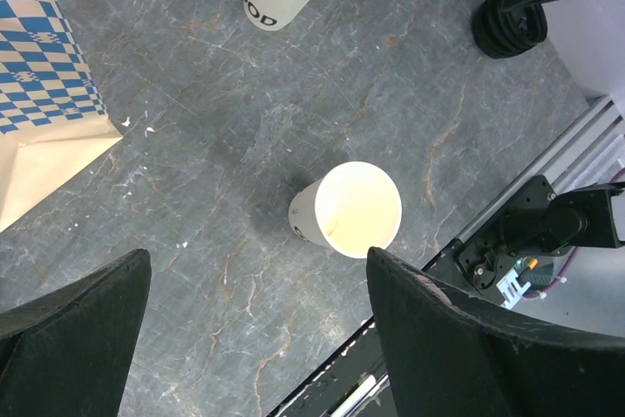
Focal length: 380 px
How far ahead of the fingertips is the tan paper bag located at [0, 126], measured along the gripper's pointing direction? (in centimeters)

roughly 13.8 cm

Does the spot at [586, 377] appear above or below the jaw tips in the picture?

below

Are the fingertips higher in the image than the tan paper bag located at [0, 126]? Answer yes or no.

no

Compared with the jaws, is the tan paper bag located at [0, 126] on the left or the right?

left

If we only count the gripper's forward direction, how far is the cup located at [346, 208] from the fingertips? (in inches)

roughly 7.4 in

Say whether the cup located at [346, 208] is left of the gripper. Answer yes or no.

no

